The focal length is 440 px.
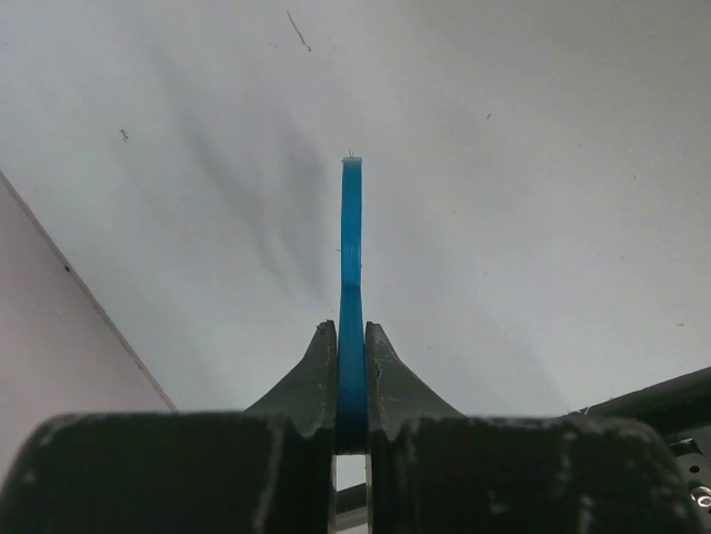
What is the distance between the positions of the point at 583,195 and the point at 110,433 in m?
0.282

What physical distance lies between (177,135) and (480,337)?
0.250 meters

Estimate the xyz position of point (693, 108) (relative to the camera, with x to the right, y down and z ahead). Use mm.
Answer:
(187, -90, 240)

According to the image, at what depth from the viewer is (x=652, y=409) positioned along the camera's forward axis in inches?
12.49

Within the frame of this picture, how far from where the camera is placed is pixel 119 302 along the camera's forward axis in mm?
341

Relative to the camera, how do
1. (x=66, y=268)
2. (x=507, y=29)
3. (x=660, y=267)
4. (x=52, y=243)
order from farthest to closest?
1. (x=66, y=268)
2. (x=52, y=243)
3. (x=660, y=267)
4. (x=507, y=29)

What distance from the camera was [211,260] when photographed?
0.317 m

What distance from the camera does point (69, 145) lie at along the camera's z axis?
30.4cm

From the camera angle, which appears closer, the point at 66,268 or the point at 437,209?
the point at 437,209

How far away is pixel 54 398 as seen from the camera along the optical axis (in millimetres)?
338

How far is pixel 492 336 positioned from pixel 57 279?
358 mm

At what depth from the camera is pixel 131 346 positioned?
13.98 inches

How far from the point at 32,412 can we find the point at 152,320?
106mm

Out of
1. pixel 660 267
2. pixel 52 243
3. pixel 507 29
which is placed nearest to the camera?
pixel 507 29

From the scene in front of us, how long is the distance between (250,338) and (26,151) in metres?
0.210

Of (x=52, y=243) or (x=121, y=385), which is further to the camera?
(x=121, y=385)

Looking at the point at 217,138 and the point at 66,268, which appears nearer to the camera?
the point at 217,138

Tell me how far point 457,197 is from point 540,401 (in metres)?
0.163

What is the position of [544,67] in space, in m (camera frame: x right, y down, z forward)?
(0.105, -0.115, 0.244)

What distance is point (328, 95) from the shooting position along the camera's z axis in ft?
0.876

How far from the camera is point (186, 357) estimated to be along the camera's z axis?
34.9cm

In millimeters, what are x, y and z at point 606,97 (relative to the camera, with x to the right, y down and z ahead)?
(141, -99, 245)

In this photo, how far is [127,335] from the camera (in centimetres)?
35.1
